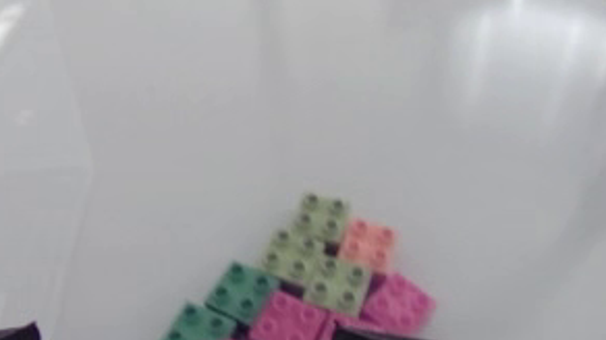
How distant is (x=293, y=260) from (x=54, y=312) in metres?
0.15

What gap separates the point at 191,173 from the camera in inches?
13.28

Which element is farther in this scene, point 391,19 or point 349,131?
point 391,19

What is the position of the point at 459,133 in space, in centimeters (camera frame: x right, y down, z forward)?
(12.8, -3.1, 36.7)

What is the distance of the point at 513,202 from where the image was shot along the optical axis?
0.32 meters

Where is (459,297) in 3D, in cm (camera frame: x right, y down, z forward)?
(9.8, 7.3, 26.8)

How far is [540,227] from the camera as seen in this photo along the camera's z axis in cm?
30.3

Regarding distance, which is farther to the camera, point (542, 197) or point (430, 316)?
point (542, 197)

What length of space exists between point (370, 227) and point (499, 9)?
1.303ft

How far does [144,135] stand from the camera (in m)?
0.37

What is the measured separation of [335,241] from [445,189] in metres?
0.10

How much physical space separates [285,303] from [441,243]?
0.376 feet

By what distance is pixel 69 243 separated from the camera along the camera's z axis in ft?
0.96

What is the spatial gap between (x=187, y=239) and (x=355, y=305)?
120mm

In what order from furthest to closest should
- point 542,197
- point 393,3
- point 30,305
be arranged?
point 393,3 > point 542,197 > point 30,305

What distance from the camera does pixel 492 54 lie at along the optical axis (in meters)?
0.45

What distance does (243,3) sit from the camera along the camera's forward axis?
531 mm

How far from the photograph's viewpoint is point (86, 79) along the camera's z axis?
435 millimetres

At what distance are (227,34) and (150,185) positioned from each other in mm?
217

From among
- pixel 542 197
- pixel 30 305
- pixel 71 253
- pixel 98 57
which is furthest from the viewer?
pixel 98 57

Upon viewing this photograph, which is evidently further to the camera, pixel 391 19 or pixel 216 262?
pixel 391 19

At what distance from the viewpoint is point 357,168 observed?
33.9 cm

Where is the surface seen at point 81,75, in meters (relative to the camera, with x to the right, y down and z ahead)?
(-0.222, -0.102, 0.440)
